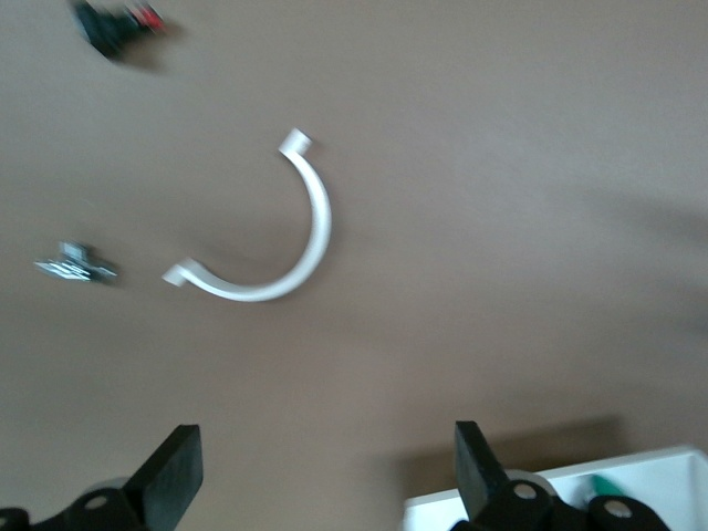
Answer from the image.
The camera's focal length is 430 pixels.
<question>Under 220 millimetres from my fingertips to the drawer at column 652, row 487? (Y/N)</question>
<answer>N.</answer>
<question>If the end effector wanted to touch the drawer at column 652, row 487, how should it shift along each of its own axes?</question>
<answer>Right: 308 millimetres / down: 180 millimetres / forward: 252 millimetres.</answer>
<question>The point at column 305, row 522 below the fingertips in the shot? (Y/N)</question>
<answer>Y.</answer>
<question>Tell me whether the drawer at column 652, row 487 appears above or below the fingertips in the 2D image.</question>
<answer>Below.</answer>
